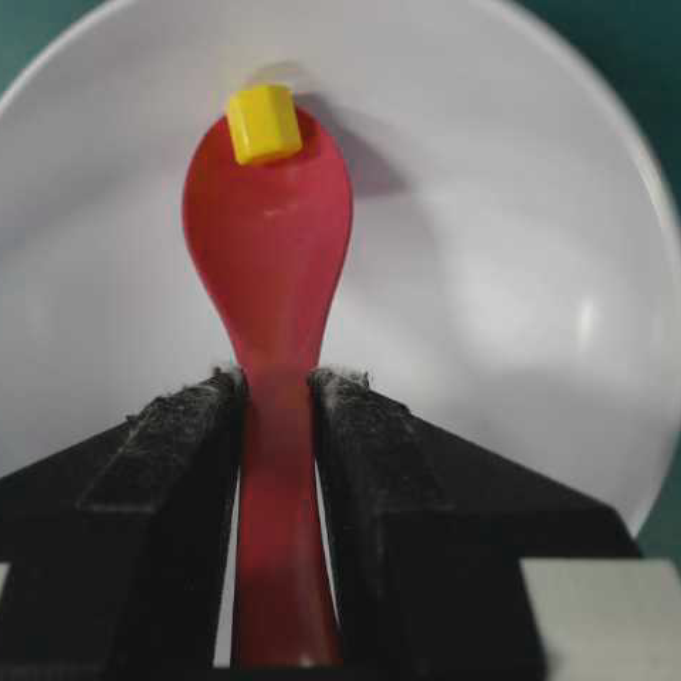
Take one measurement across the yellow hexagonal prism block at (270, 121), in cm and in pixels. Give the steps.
Actual size: about 1.4 cm
Opposite edges: (230, 130), (295, 116)
Size in the image = sqrt((295 - 230)^2 + (130 - 116)^2) = 66 px
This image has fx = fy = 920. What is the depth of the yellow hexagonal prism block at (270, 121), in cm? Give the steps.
Distance from the camera = focal length * actual size / size in the image = 920 * 1.4 / 66 = 19.5 cm
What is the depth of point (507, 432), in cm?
21.9
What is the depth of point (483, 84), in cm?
18.6
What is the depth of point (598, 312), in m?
0.195
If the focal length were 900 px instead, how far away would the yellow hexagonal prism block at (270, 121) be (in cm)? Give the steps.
Distance from the camera = focal length * actual size / size in the image = 900 * 1.4 / 66 = 19.1 cm
